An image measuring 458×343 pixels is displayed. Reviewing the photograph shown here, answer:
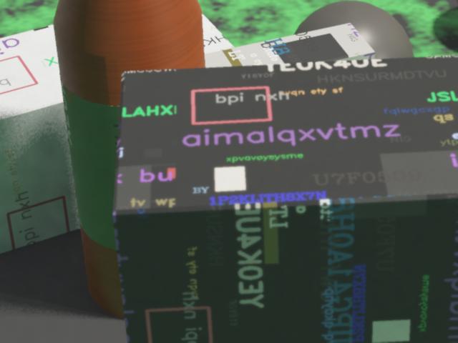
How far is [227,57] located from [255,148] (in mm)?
314

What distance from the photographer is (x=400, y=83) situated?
342mm

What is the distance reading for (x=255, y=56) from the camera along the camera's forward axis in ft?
2.074

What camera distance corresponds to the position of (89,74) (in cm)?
53.7

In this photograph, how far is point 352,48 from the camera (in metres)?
0.635

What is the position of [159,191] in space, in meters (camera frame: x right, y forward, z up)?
(-0.016, 0.310, -0.005)

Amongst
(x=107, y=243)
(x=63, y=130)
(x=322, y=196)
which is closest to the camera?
(x=322, y=196)

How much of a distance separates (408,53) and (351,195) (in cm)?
40.0

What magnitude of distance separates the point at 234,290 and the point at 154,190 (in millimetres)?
31

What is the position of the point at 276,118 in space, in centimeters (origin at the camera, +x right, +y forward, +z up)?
(1.2, 33.2, 1.3)

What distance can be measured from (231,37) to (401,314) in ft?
1.622

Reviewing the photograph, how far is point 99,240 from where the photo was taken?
59.0 centimetres

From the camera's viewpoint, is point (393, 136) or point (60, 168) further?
point (60, 168)

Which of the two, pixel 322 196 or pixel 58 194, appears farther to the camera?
pixel 58 194

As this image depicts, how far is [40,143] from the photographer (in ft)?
2.059

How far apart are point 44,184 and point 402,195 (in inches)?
14.10

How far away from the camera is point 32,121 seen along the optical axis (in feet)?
2.031

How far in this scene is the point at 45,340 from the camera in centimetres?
60.3

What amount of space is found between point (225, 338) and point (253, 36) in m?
0.492

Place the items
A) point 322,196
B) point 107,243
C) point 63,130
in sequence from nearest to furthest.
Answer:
point 322,196
point 107,243
point 63,130

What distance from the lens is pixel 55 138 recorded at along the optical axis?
2.066 feet

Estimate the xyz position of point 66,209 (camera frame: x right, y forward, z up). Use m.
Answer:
(-0.077, 0.655, -0.018)
